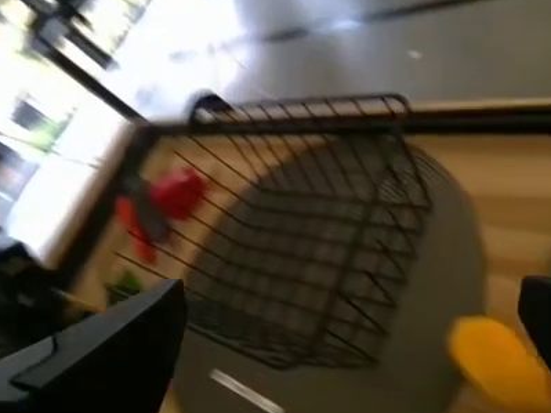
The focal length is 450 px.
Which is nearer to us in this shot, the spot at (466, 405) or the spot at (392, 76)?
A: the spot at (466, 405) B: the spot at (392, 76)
A
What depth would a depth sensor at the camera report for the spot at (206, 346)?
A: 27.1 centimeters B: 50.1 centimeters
B
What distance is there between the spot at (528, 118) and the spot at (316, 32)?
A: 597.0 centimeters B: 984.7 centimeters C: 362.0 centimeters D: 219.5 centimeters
D
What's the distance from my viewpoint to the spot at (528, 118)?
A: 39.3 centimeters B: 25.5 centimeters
A
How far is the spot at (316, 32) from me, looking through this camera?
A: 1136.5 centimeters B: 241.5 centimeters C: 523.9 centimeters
B
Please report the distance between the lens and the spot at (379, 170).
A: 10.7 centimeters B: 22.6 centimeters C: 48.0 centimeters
C
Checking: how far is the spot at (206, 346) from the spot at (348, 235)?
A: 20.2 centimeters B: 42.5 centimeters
A
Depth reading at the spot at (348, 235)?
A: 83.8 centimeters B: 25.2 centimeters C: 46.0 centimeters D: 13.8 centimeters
C
